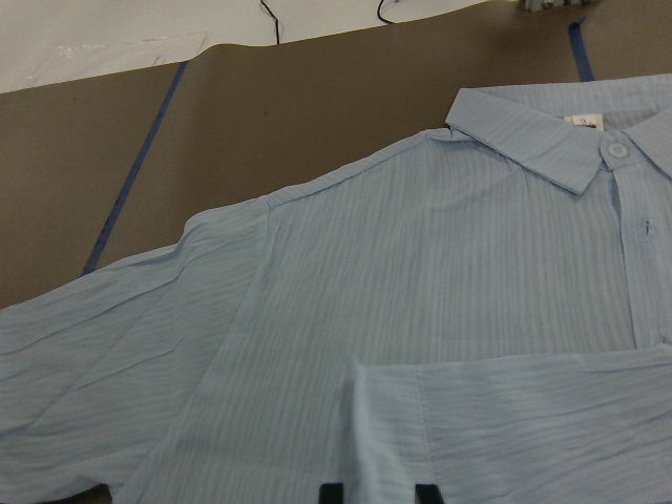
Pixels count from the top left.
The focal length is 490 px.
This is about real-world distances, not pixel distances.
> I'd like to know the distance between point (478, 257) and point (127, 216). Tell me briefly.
Looks like 11.6 in.
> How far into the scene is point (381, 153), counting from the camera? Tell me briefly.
15.4 in from the camera.
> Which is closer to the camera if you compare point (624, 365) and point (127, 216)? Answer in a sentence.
I'd say point (624, 365).
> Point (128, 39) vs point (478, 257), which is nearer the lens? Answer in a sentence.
Point (478, 257) is closer to the camera.
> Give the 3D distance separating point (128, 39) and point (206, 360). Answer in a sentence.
It comes to 30.1 in.
